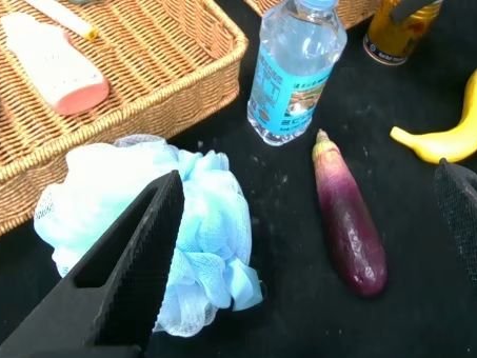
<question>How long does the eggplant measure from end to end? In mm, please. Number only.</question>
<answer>159</answer>
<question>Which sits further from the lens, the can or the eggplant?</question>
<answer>can</answer>
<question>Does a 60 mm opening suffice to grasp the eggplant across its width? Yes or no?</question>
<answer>Yes.</answer>
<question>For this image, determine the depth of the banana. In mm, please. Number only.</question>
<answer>370</answer>
